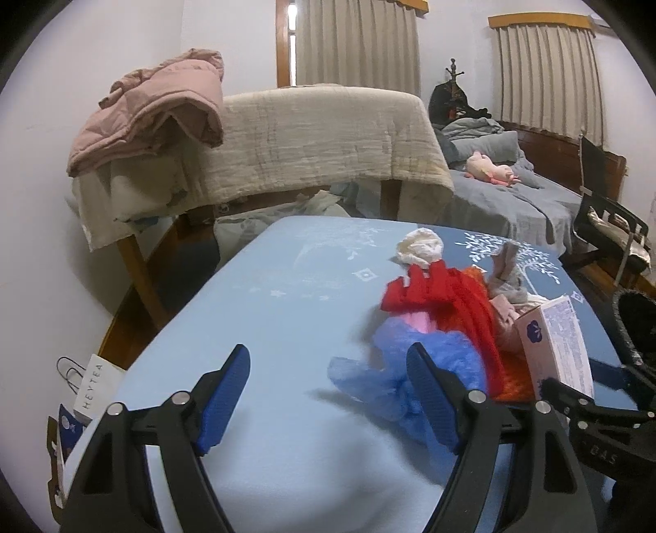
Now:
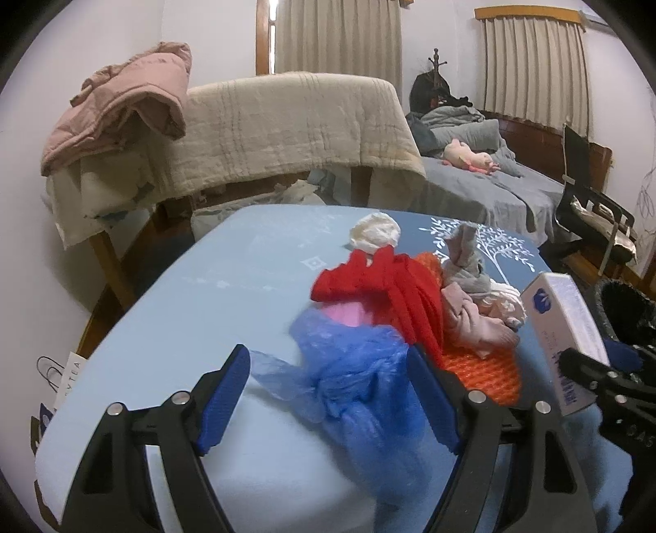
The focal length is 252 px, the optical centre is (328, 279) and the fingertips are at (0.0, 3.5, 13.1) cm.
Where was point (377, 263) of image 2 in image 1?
[437, 277]
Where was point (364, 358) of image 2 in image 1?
[446, 359]
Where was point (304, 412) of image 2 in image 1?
[381, 411]
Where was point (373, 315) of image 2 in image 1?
[437, 323]
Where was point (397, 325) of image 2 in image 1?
[464, 331]
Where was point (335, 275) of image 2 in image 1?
[403, 287]
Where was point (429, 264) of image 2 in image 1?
[476, 277]
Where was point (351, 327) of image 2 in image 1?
[425, 334]
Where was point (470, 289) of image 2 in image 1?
[512, 300]
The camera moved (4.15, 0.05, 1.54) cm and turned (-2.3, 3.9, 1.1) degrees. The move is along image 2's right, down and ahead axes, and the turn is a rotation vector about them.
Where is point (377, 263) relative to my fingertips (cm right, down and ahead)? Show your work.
Match in image 1: (437, 277)
Lens distortion: too large to triangulate
Estimated depth ≈ 18.5 cm
Right of the camera = (x - centre x) × depth / focal length = (377 - 328) × 18.5 / 252 = 3.6 cm
Down from the camera = (y - centre y) × depth / focal length = (263 - 279) × 18.5 / 252 = -1.2 cm
From the fingertips = (right, down, depth) - fingertips = (3.6, -1.2, 18.5) - (0.0, 3.5, 13.1) = (3.6, -4.7, 5.4) cm
Between the fingers? no
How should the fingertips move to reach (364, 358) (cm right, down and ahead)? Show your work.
Match in image 1: (446, 359)
Lens distortion: too large to triangulate
Estimated depth ≈ 11.9 cm
Right of the camera ≈ 1.8 cm
Down from the camera ≈ 3.9 cm
From the fingertips = (right, down, depth) - fingertips = (1.8, 3.9, 11.9) - (0.0, 3.5, 13.1) = (1.8, 0.4, -1.2) cm
Between the fingers? yes
